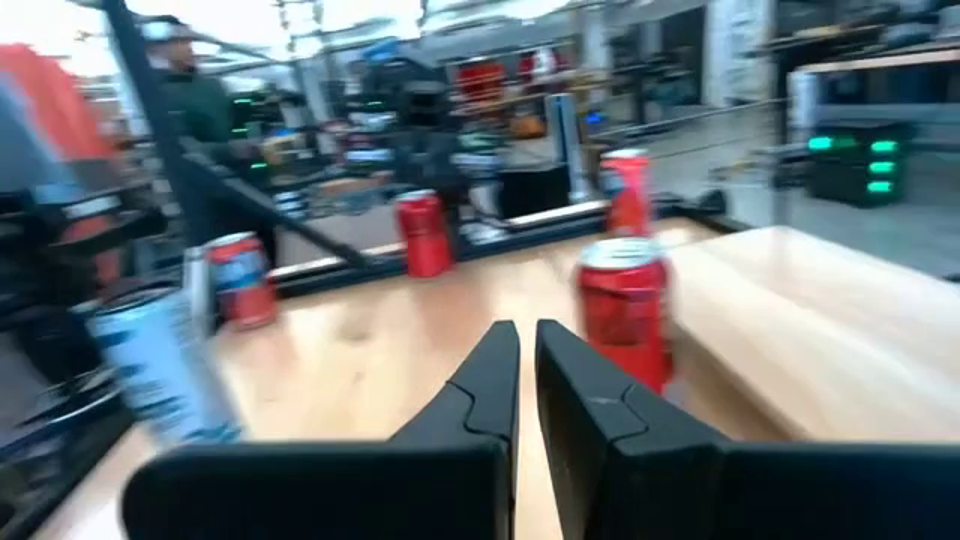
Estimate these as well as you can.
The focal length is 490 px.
The red can at column 234, row 252 appears at a camera distance of 62 centimeters.
Along the camera's viewing axis, the silver lid at column 615, row 254 is 33 centimeters out.
The overall length of the red can at column 234, row 252 works out to 13 centimeters.
